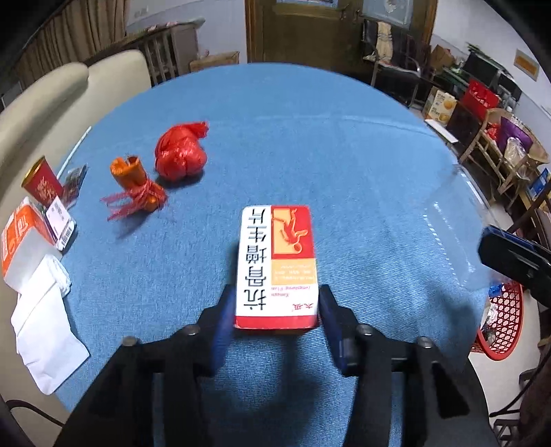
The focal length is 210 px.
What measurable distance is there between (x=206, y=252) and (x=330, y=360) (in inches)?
5.24

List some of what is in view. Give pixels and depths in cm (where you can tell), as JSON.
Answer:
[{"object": "knotted red bag", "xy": [181, 154], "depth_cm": 18.9}, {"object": "medicine box", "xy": [277, 261], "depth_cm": 12.1}, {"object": "blue-clothed bench", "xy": [344, 165], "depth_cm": 23.4}, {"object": "red paper cup", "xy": [41, 180]}, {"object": "orange-and-white carton", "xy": [21, 247]}]

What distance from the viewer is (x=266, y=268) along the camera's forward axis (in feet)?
0.391

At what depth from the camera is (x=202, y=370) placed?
6.0 cm

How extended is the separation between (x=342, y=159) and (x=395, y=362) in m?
0.233

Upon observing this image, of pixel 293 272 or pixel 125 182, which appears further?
pixel 125 182

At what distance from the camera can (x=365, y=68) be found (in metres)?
1.823

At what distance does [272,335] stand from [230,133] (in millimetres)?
259

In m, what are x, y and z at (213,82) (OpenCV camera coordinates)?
(-0.149, -0.376, 0.401)

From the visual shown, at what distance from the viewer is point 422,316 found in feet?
0.469

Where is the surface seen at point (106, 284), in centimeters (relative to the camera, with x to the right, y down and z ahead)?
(-16.6, 4.8, 15.6)

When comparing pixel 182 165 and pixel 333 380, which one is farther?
pixel 182 165

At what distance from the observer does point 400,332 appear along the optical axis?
0.452 feet

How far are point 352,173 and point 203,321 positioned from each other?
0.217 meters

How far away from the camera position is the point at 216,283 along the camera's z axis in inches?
6.38

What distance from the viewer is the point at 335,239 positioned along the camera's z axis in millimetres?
183

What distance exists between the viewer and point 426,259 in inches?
6.71
